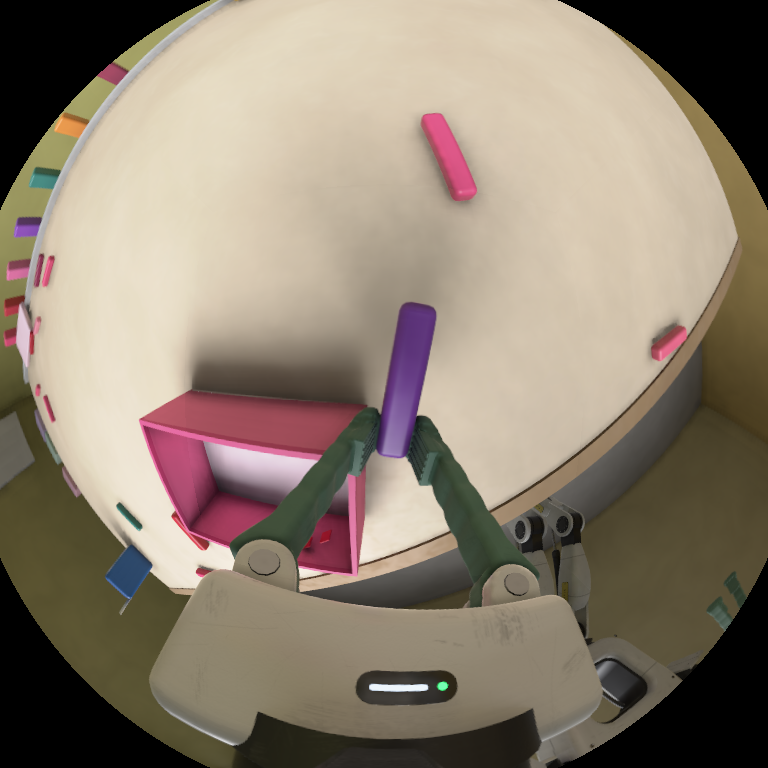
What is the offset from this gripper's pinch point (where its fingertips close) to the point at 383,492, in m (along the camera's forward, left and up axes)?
(0.107, 0.007, -0.094)

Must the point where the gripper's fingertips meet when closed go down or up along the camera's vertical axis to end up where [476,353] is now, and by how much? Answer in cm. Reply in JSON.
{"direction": "up", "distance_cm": 6.2}

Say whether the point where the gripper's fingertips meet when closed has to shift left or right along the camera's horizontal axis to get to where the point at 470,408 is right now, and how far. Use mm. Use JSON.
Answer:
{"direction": "right", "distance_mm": 80}

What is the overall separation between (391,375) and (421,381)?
1.8cm

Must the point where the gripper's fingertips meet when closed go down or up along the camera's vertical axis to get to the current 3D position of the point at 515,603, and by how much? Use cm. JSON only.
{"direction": "down", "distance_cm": 2.3}

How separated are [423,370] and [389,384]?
0.021 meters

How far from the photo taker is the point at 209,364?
0.238m

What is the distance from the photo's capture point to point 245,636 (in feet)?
0.086

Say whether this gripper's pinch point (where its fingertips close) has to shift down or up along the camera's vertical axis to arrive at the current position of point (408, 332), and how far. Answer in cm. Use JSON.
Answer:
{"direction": "up", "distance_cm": 6.2}

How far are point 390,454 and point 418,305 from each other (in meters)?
0.093

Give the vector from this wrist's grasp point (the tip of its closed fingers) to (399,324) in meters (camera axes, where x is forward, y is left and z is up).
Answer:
(-0.036, -0.002, 0.067)

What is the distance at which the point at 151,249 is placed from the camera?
0.192 meters

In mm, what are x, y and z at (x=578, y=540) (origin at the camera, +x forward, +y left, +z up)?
(596, -696, -560)

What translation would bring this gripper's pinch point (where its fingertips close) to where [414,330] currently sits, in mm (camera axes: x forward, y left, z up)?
(-37, -10, 63)

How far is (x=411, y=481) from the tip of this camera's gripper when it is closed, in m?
0.129

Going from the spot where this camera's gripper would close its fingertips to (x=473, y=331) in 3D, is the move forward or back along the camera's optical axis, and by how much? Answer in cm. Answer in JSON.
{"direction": "forward", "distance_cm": 4.6}

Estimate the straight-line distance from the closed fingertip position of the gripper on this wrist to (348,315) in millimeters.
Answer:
112

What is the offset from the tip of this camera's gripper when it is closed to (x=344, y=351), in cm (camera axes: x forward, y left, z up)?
(5.6, 4.3, 6.4)

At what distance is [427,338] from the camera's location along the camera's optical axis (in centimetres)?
13.8

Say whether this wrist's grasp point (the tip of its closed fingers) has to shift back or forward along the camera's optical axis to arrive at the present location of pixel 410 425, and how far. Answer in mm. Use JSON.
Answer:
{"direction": "back", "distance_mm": 20}
